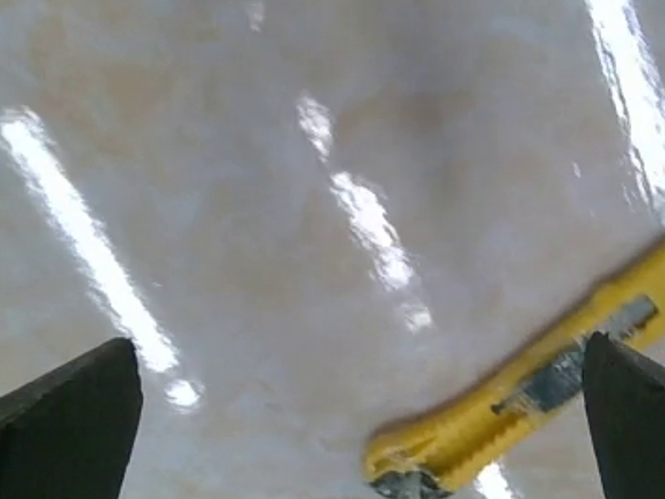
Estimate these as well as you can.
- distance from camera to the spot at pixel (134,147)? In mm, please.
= 223
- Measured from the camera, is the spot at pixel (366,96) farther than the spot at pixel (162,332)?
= No.
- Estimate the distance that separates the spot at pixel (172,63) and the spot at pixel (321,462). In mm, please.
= 144
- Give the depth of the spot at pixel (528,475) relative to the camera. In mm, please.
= 256
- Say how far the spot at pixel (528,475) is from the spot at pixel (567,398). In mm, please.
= 44
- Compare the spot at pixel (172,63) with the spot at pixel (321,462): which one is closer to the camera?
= spot at pixel (172,63)
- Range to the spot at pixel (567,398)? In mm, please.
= 228
